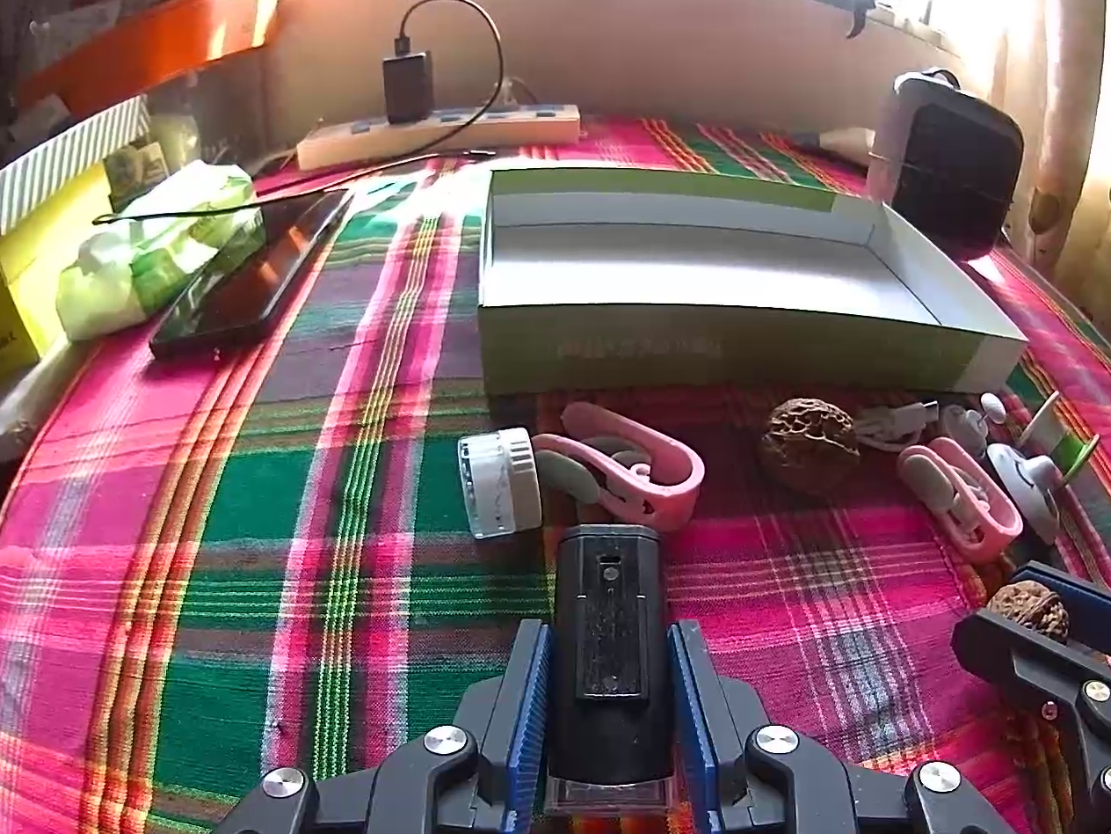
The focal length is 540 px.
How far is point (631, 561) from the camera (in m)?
0.122
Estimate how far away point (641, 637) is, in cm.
11.0
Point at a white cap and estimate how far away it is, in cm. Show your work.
Location: (500, 482)
Endpoints: (491, 432), (509, 535)
Span in pixels = sqrt((509 - 491)^2 + (535 - 432)^2) = 105 px
Physical span: about 2.6 cm
Depth = focal length * physical span / span in pixels = 540 * 2.6 / 105 = 13.4 cm
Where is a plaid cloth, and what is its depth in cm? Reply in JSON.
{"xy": [214, 561], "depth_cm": 13.2}
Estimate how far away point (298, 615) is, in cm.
12.6
